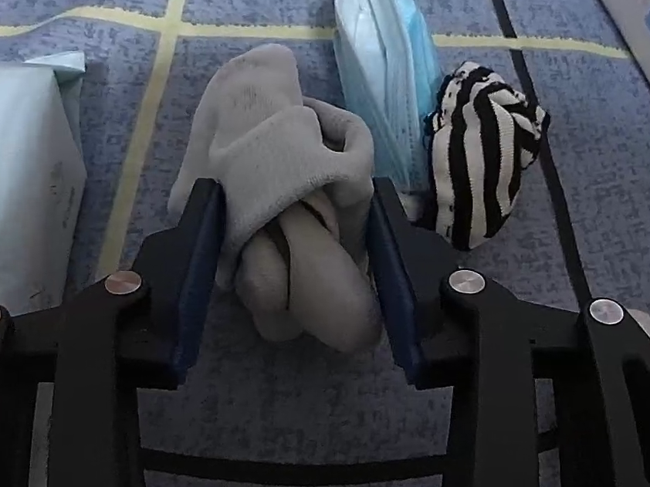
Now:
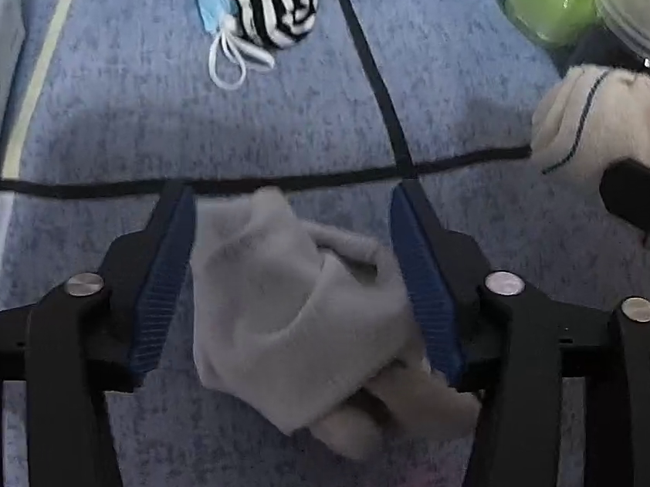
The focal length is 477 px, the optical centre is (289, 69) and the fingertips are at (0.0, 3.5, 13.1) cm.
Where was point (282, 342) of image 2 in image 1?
out of view
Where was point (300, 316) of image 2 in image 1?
out of view
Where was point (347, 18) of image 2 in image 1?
[547, 180]
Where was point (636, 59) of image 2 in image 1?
out of view
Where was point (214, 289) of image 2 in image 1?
out of view
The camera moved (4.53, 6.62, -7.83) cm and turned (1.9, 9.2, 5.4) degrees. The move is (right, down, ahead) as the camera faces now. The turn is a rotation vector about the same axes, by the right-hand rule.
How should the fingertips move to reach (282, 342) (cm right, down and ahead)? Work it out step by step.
In image 1: out of view, so can't triangulate
Depth: about 11.3 cm
Right of the camera: about -0.2 cm
Down from the camera: about 7.3 cm
Offset = (right, down, depth) - fingertips = (-0.2, 7.3, 11.3) - (0.0, 3.5, 13.1) = (-0.2, 3.8, -1.8) cm
Is that point where the fingertips would close? no
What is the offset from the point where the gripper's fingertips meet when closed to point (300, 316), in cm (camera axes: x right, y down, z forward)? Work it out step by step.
In image 1: out of view, so can't triangulate
Depth: about 11.6 cm
Right of the camera: about 0.3 cm
Down from the camera: about 6.6 cm
Offset = (right, down, depth) - fingertips = (0.3, 6.6, 11.6) - (0.0, 3.5, 13.1) = (0.3, 3.1, -1.5) cm
Is that point where the fingertips would close? no
